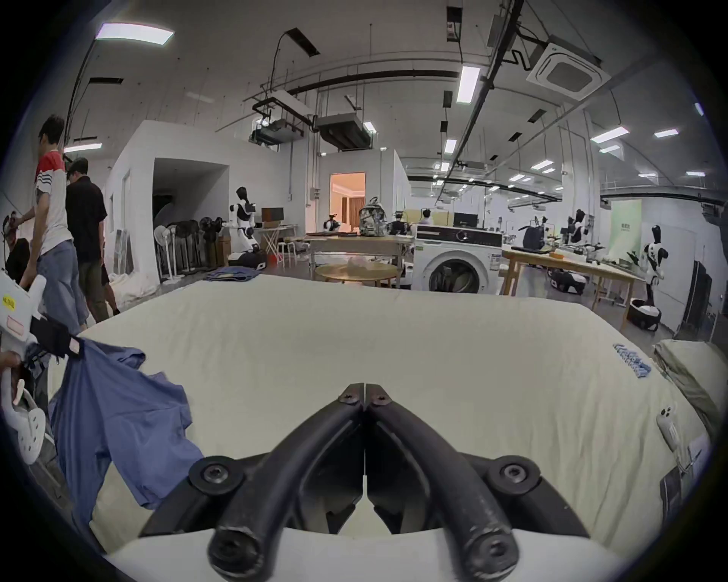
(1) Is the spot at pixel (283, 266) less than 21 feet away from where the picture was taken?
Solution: yes
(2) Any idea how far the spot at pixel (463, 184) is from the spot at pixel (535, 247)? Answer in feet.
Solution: approx 22.7 feet
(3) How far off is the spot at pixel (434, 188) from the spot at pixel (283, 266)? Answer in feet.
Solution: Roughly 21.7 feet in a straight line.
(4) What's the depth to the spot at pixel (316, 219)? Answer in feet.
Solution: It's 21.0 feet away.
